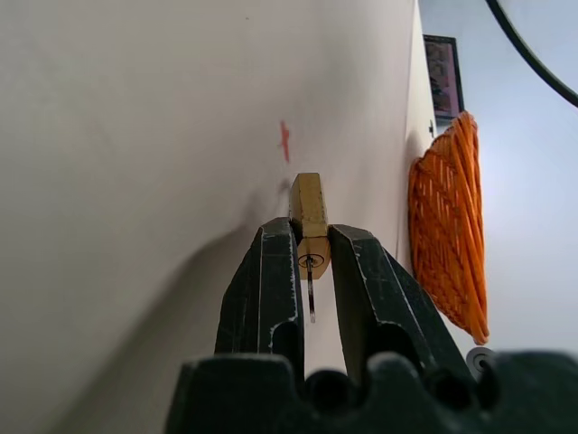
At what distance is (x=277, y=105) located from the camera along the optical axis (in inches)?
5.21

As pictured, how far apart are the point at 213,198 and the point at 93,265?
0.120 ft

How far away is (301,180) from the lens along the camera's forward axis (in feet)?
0.420

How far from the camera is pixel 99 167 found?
0.068 meters

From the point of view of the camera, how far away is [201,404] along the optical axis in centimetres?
4.9

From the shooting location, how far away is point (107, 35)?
0.070 m

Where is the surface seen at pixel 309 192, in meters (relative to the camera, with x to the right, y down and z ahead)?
(0.009, -0.008, 0.125)

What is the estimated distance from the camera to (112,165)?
0.070 metres

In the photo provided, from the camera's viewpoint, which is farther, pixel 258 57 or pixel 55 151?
pixel 258 57

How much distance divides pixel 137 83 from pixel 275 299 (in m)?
0.055

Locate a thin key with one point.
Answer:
(311, 294)

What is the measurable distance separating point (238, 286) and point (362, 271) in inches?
1.12

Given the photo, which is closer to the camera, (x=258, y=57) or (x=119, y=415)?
(x=119, y=415)

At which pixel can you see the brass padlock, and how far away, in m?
(309,209), 0.120 m

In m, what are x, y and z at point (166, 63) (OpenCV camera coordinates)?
(-0.028, -0.036, 0.084)

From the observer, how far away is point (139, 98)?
0.076 metres

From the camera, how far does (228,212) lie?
10.0 cm

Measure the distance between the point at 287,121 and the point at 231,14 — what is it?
1.69 inches

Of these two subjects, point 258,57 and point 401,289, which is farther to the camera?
point 258,57
